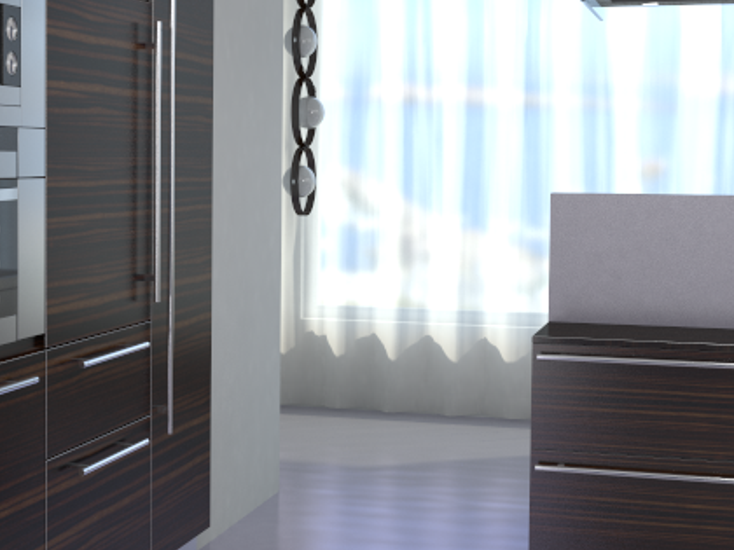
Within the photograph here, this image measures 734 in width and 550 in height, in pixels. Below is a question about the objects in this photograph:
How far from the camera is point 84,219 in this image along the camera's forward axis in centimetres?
432

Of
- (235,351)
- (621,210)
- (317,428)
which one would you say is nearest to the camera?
(621,210)

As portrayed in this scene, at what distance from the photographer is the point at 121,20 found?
179 inches

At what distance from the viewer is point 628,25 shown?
8225mm

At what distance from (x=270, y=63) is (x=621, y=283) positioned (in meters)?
1.77

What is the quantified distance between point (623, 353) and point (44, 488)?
6.20 feet

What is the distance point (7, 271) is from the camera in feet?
12.6

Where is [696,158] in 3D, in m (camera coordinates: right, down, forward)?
(1.69, -0.61, 8.21)

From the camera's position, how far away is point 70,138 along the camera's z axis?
13.8 feet

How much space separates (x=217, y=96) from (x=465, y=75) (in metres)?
2.99

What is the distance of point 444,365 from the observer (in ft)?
28.1

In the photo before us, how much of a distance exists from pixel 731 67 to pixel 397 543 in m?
3.60

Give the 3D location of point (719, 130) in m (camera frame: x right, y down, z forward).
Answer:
(1.80, -0.75, 8.15)

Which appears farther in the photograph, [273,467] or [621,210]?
[273,467]

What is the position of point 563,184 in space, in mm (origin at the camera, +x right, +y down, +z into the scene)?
(1037, -485, 8367)

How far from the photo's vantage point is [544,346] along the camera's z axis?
5.01 metres

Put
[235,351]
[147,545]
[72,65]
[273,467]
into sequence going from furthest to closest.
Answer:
[273,467], [235,351], [147,545], [72,65]

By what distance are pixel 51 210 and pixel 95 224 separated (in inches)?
12.0

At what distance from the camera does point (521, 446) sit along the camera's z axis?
779 centimetres

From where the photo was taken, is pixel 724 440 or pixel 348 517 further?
pixel 348 517

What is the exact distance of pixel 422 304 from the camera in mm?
8602

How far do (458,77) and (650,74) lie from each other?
1000 mm
